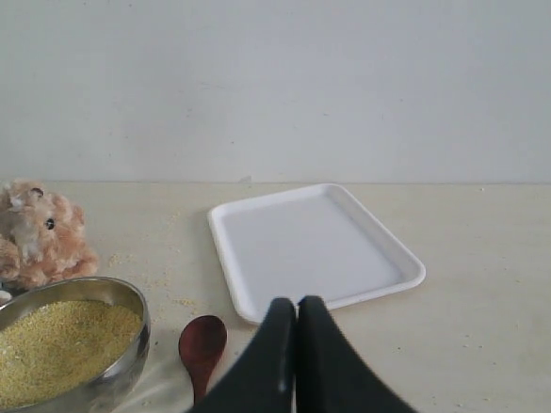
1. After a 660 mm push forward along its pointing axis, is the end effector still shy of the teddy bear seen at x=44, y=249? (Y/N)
N
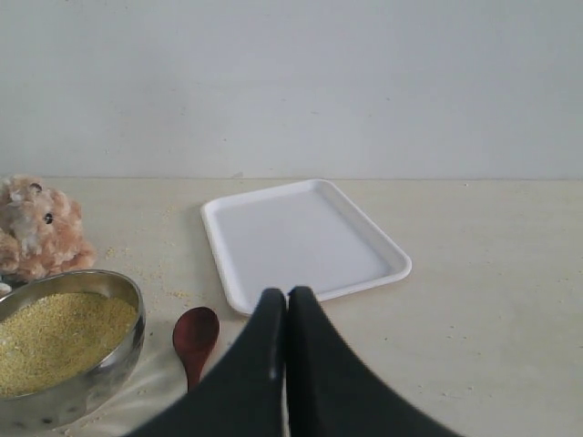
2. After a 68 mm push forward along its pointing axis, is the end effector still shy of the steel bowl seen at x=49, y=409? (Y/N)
Y
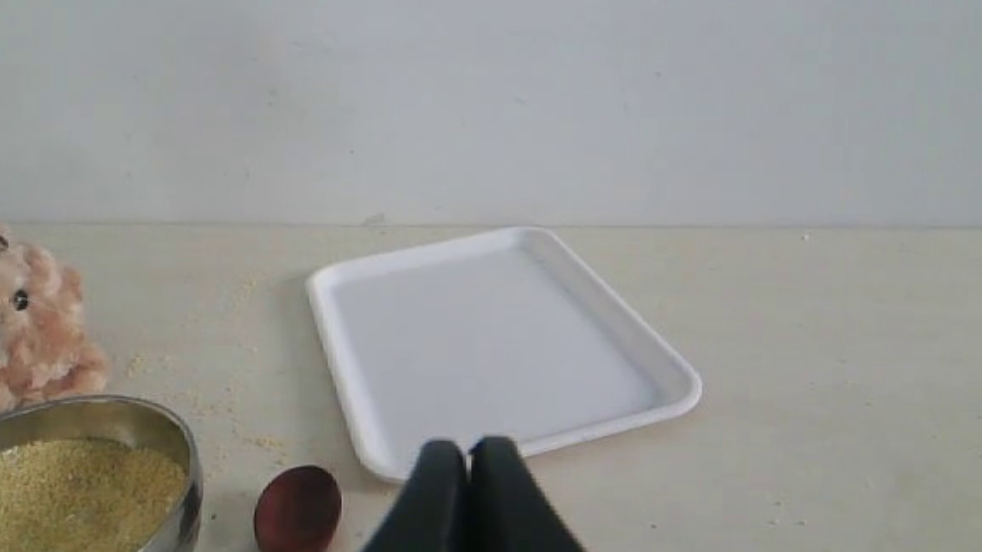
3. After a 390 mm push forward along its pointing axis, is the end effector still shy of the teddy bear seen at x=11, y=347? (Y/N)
N
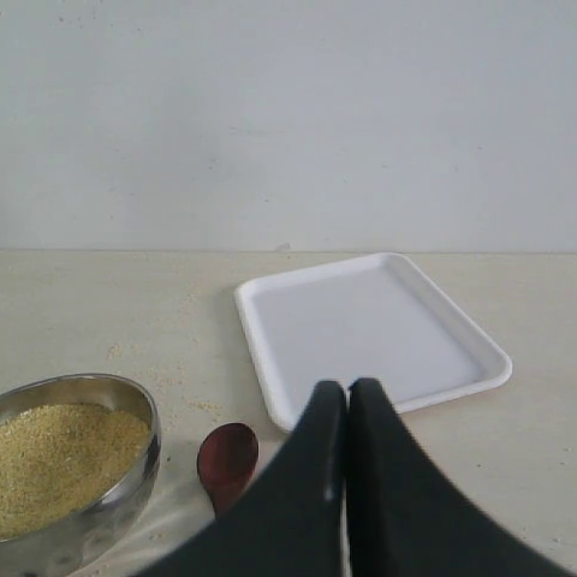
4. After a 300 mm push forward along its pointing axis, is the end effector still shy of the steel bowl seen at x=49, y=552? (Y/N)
N
